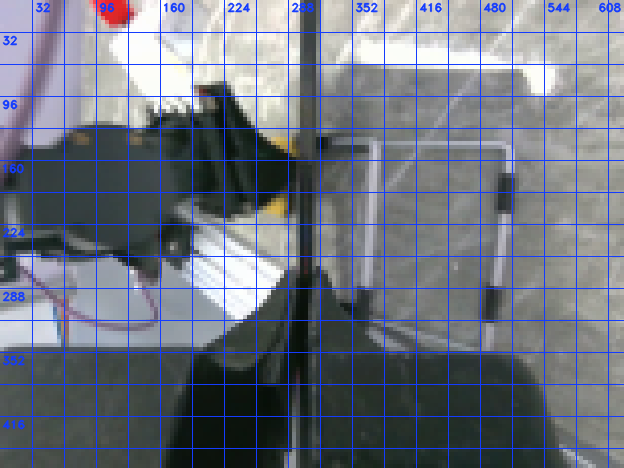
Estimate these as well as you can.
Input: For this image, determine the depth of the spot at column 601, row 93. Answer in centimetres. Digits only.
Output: 22.2
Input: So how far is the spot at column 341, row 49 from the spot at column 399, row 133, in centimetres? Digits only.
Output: 9.2
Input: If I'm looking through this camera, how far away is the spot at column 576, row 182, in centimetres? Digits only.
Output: 23.4
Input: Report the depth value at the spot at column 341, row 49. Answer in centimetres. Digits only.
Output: 32.4
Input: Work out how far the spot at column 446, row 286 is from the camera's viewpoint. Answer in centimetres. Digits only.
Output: 29.5
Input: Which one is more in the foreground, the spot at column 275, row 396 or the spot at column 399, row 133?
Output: spot at column 275, row 396
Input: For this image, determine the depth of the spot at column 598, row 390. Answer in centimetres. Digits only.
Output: 24.2
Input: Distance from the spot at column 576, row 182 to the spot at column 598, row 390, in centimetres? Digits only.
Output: 13.3
